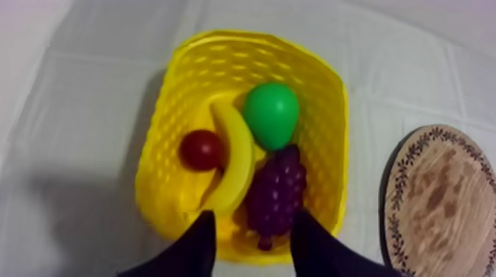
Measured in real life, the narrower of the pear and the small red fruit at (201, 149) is the small red fruit.
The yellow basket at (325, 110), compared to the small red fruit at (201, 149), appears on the right side in the image.
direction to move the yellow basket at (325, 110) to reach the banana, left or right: left
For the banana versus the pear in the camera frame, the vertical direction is down.
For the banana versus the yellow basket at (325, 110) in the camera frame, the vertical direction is down.
